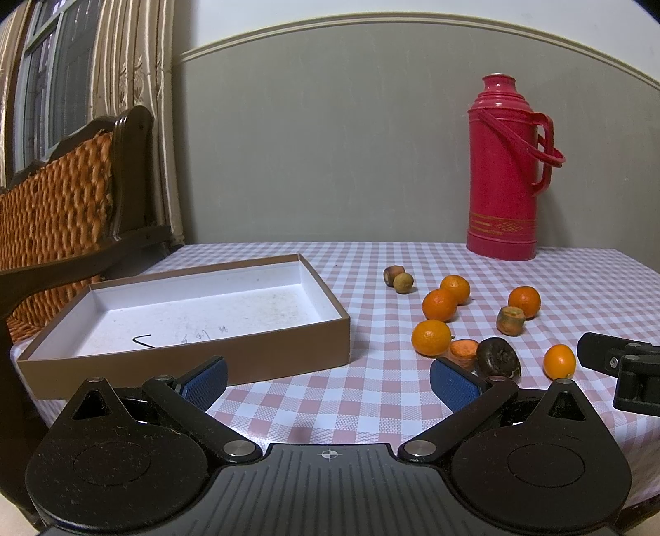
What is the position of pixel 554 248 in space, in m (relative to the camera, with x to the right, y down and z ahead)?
(0.511, -0.081, 0.567)

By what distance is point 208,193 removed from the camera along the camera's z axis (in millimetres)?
729

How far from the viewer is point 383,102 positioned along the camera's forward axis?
58.3cm

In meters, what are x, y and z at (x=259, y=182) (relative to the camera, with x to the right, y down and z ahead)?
(-0.170, -0.244, 0.695)

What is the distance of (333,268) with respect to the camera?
50.2 cm

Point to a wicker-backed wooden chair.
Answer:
(62, 206)

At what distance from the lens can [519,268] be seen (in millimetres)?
466

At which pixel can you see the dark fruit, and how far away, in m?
(497, 358), 0.202 m

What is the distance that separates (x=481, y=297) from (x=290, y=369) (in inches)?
10.45

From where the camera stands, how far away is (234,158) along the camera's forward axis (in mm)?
685

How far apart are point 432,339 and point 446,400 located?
13.7cm

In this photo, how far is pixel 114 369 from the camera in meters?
0.198

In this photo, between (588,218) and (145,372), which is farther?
(588,218)

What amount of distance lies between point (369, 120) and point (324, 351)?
55.1 cm

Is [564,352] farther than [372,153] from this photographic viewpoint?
No

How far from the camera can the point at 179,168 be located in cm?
71.7

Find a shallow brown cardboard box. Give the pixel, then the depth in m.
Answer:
(264, 355), 0.231 m

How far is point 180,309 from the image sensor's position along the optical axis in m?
0.369

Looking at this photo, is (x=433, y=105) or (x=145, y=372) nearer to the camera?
(x=145, y=372)

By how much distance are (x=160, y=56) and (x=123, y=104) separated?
16.5 centimetres
